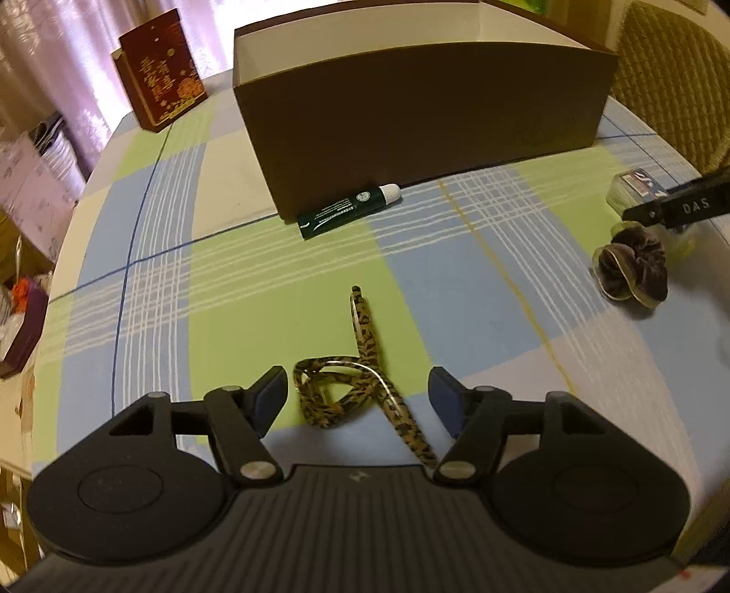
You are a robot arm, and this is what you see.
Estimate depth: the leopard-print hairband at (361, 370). about 18.0 centimetres
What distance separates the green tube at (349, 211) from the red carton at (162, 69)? about 37.2 centimetres
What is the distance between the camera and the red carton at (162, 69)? about 32.4 centimetres
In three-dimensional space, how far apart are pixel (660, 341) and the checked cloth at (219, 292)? about 32.6 centimetres
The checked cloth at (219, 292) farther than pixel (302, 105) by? about 5.6 centimetres
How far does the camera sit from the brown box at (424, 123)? about 21.7 centimetres
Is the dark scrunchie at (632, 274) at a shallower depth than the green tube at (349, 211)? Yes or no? yes
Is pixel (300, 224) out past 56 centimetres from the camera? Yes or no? no
